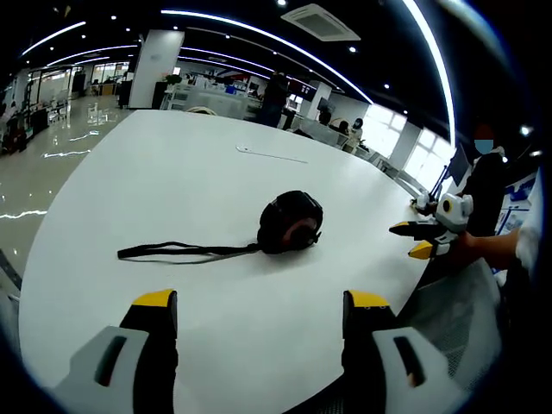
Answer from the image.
### What depth does the camera see the point at x=127, y=273 at?
0.14 meters

### Estimate the distance between the camera and the point at x=306, y=111.
3.65 meters

### how far away is the point at x=400, y=102 from the camera in this shot
3.76 meters

### What's the depth of the point at x=191, y=68 in this frame?
4.61 meters

### Camera-to-point at x=291, y=107 range?
3.48 meters

### The point at x=221, y=149 closer than the point at x=297, y=340? (Y/N)
N

